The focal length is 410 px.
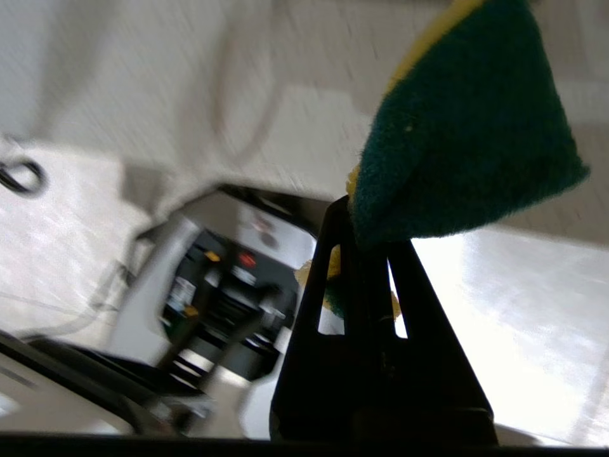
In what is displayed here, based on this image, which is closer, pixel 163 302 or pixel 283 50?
pixel 283 50

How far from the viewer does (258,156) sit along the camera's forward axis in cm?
22.7

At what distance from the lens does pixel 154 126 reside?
23.8cm

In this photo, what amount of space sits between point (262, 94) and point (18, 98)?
15.9 centimetres

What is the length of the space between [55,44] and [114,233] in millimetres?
926

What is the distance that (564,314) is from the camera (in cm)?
103.7

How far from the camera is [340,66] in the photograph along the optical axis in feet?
0.66

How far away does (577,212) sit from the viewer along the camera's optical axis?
19.2 centimetres

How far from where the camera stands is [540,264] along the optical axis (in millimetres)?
1041

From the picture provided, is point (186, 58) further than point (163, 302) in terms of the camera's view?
No

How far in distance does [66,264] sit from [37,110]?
3.322 feet

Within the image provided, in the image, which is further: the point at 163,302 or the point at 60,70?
the point at 163,302

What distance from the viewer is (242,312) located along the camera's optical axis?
97.0 centimetres

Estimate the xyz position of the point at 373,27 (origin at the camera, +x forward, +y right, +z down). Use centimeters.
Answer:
(19.3, 3.3, -9.6)

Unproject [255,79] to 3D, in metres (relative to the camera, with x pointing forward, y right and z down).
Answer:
(0.216, -0.025, -0.078)

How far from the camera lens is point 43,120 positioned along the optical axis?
10.10 inches

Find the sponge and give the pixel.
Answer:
(465, 133)

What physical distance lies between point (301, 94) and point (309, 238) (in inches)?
26.61
